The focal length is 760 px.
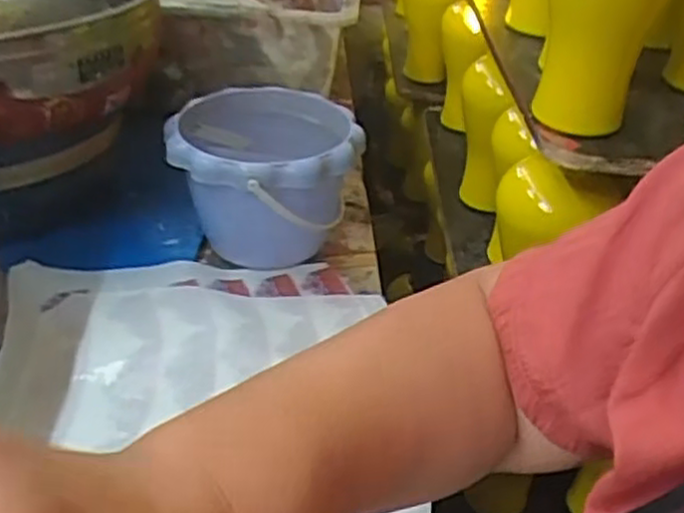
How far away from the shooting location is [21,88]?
57.7 cm

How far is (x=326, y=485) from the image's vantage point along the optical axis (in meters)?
0.25

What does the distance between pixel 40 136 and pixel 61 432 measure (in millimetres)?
238

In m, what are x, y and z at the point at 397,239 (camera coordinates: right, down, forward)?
(0.104, -0.031, 1.413)

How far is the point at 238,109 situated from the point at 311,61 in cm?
22.6

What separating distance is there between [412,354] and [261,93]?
0.49 m

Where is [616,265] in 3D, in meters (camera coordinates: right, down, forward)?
(0.106, 0.003, 0.290)

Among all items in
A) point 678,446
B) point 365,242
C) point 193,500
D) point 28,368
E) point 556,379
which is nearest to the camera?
point 193,500

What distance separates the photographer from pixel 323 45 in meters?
0.92

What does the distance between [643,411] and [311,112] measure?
1.727ft

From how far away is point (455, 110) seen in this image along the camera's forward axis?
4.001 ft

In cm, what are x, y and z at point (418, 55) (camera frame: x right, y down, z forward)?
(14.1, -36.6, 139.4)

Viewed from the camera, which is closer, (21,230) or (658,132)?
(658,132)

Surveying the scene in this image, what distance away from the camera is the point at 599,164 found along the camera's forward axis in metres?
0.53

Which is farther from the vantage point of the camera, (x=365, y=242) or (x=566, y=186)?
(x=365, y=242)

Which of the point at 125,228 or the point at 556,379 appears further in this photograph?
the point at 125,228

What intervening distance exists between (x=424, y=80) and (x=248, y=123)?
0.76m

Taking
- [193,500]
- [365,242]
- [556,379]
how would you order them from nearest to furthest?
[193,500] → [556,379] → [365,242]

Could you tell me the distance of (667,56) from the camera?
0.68m

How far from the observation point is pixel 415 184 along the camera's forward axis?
1597mm

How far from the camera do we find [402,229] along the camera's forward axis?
1434 millimetres

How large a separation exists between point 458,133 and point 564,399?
0.93 m

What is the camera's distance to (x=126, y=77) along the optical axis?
64.9 centimetres
